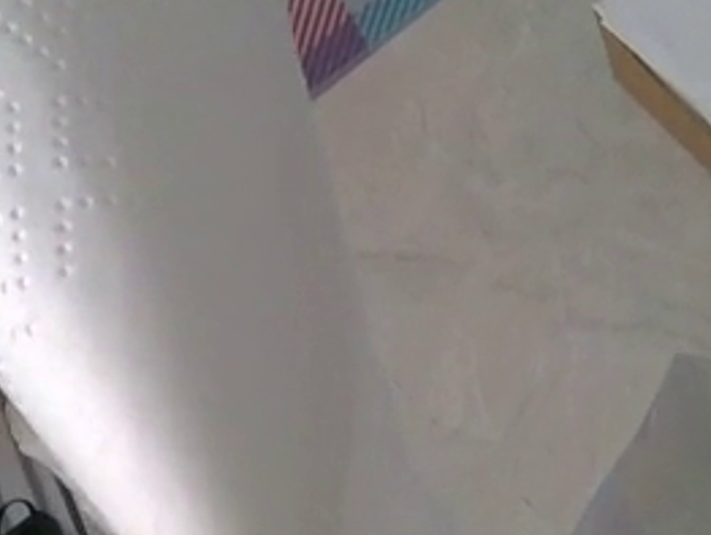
I'm trying to figure out how much farther back the surface at x=375, y=145 is than the surface at x=636, y=186. Any idea? (Unit: cm) A rough figure will do.
10 centimetres
Tell me the distance between the camera and the napkin at x=104, y=196. (Unit: cm) A rough figure will do.
7 centimetres
The surface at x=386, y=158 farther than the bag at x=701, y=522 by? (Unit: cm) A rough figure will do.
39 centimetres
How far from the camera would you say the surface at x=516, y=484 is? (Unit: cm) A rough figure will do.
55 centimetres
Range to the surface at x=549, y=264? (Unit: cm) A rough figure will do.
62 centimetres
What's the depth of the surface at x=253, y=425 in this frame? (Unit: cm) A rough figure will do.
7 centimetres
